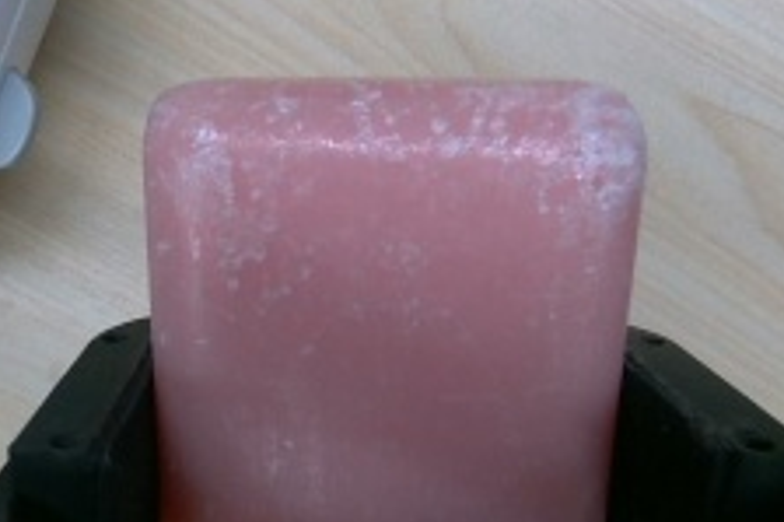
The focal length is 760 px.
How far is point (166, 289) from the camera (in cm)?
7.9
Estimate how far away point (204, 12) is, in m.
0.18
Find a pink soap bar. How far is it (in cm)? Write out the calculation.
Position in the image: (390, 222)
Endpoints: (159, 401), (614, 401)
Span in the image = 614 - 159 = 455 px
Real span ~ 4.9 cm
Depth = focal length * real span / span in the image = 760 * 4.9 / 455 = 8.2 cm
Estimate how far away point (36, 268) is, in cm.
20.3
